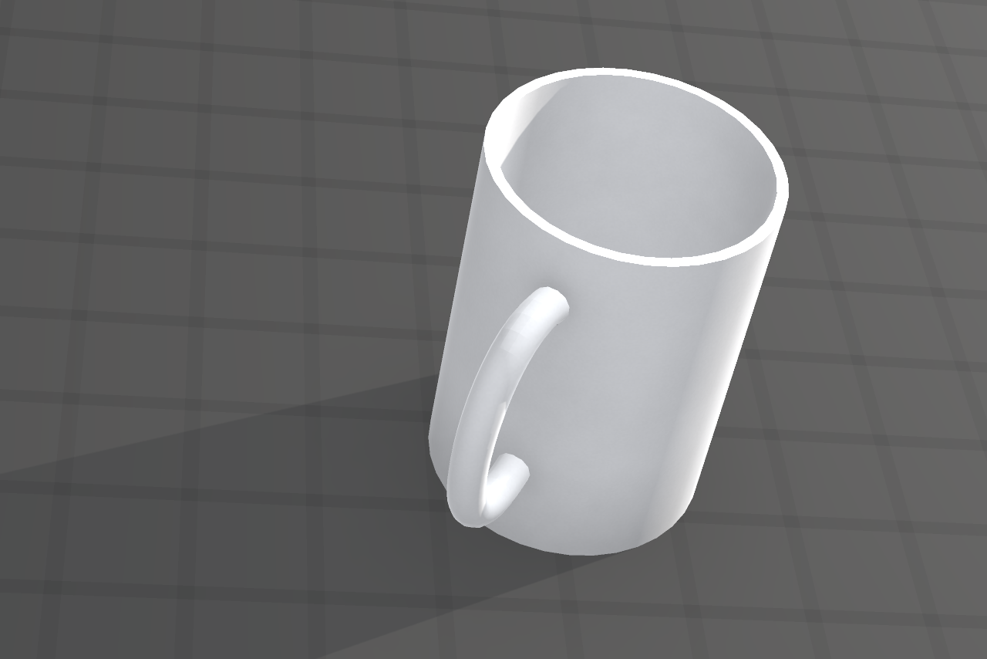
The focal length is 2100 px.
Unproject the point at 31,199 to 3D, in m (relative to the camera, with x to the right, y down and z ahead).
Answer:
(-0.142, -0.040, 0.645)

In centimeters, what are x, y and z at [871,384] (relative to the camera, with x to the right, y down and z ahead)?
(11.5, 1.7, 64.2)

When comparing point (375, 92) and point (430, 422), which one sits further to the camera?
point (375, 92)

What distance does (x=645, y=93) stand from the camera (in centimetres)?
55.9

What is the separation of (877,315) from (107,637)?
0.270 m

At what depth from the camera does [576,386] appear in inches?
20.91

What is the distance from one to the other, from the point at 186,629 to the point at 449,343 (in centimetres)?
10.3

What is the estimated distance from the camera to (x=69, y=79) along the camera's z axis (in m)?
0.691

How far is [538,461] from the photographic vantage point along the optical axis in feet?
1.810

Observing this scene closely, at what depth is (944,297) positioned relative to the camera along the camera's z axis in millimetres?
678

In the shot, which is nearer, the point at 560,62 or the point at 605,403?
the point at 605,403

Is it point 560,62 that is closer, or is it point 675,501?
point 675,501

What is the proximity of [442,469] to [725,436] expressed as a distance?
89 millimetres

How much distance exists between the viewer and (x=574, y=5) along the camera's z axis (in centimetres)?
76.6

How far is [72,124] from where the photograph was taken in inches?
26.53

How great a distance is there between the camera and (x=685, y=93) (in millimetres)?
556

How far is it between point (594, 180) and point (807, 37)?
22.3 centimetres

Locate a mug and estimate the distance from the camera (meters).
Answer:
(599, 311), 0.513 meters
